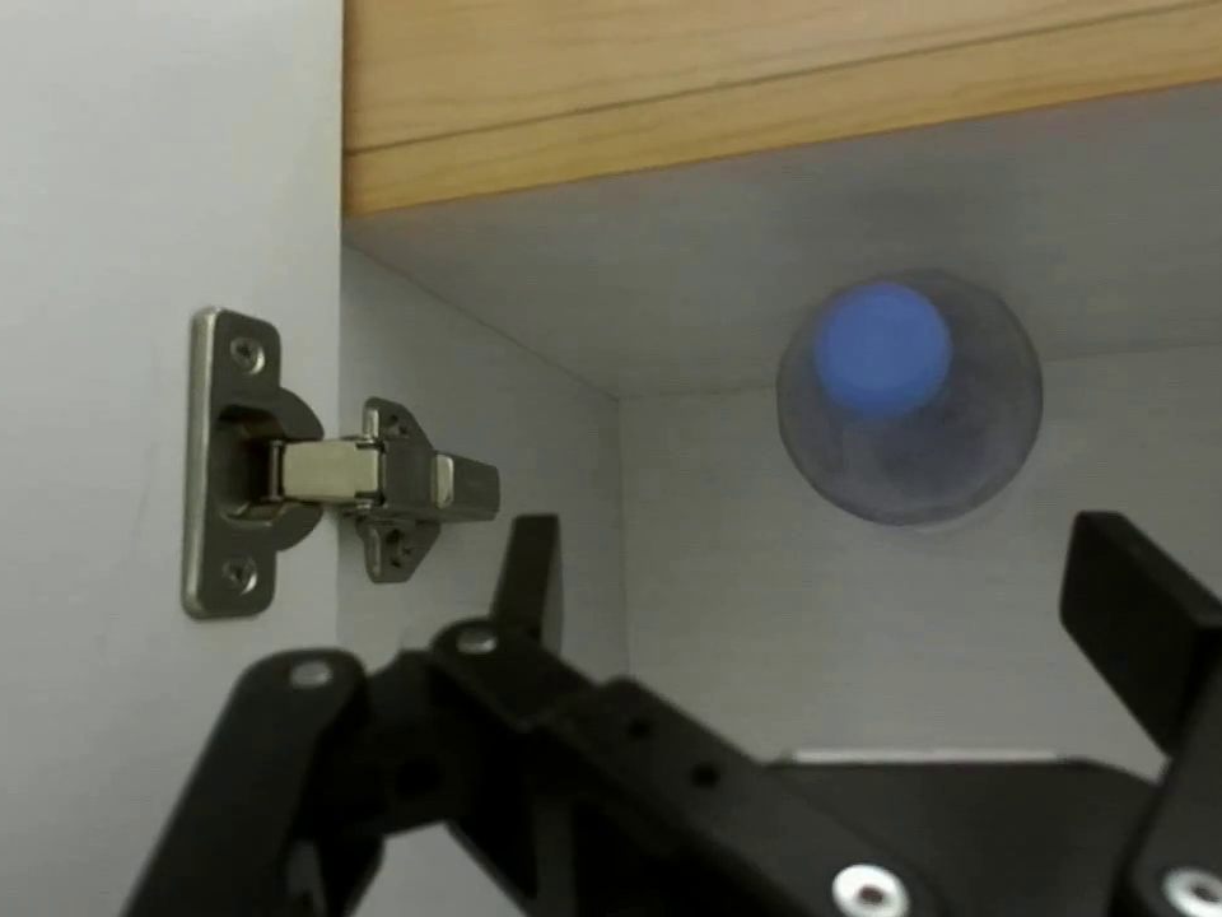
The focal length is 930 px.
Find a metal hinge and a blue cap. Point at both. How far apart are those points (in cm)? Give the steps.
Metal hinge: pixel (267, 473), depth ≈ 20.7 cm
Blue cap: pixel (885, 333), depth ≈ 21.4 cm
Difference across the image ≈ 14.2 cm
Depth difference = 21.4 − 20.7 = 0.7 cm
Straight-line distance = √(difference across the image² + depth difference²) = √(14.2² + 0.7²) = 14.2 cm
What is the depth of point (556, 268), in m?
0.280
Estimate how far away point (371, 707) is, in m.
0.110
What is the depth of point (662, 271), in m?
0.286
